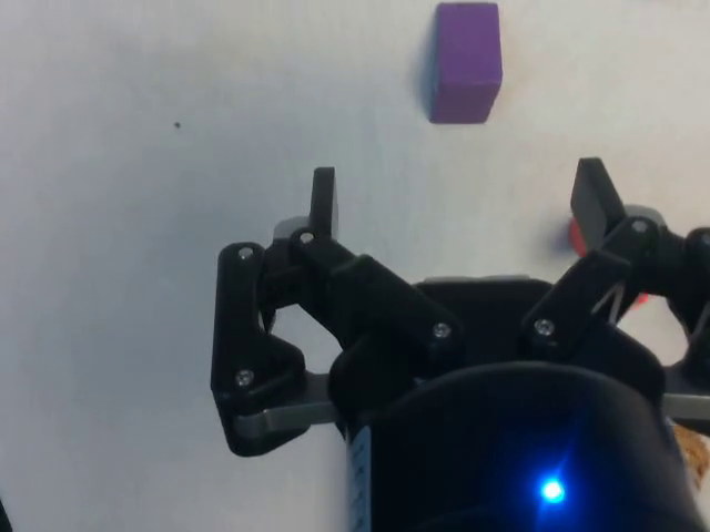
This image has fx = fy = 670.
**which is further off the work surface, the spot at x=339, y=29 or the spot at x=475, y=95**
the spot at x=475, y=95

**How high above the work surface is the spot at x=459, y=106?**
~0.7 in

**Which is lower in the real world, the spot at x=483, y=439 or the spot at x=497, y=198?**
the spot at x=497, y=198

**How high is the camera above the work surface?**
~13.5 in

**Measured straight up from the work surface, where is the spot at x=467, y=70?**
~1.3 in

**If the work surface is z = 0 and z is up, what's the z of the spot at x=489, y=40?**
~0.9 in

